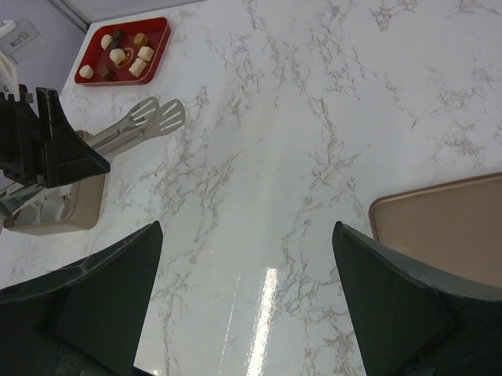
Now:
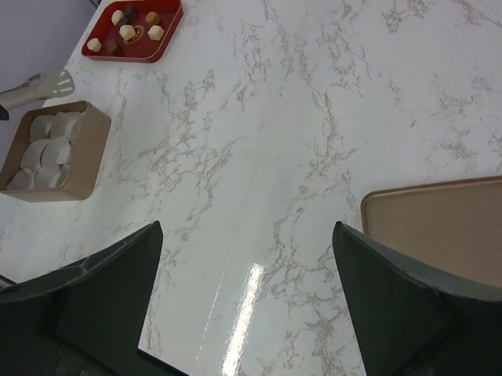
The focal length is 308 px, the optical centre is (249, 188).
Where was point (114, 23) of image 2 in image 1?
[104, 47]
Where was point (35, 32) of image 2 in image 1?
[28, 65]
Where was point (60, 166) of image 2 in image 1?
[64, 197]
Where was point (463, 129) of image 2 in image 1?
[468, 124]
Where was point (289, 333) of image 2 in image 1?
[308, 351]
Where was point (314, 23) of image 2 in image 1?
[302, 29]
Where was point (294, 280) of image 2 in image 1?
[308, 296]
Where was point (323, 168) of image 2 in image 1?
[326, 177]
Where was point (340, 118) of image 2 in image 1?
[338, 124]
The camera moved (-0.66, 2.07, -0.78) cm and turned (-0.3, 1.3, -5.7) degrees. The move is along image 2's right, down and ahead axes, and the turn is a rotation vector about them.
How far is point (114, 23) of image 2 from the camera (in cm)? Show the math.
In image 1: (104, 47)
Lens distortion: small
Without the rotation = (104, 47) rotated by (0.3, -1.3, 5.7) degrees = (110, 29)
Shift in y = 29 - 23 = 6 px, too small to triangulate
Depth ≈ 72.8 cm
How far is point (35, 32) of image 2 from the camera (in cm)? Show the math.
In image 1: (28, 65)
Lens distortion: small
Without the rotation = (28, 65) rotated by (0.3, -1.3, 5.7) degrees = (30, 39)
Shift in y = 39 - 32 = 7 px, too small to triangulate
Depth ≈ 73.9 cm
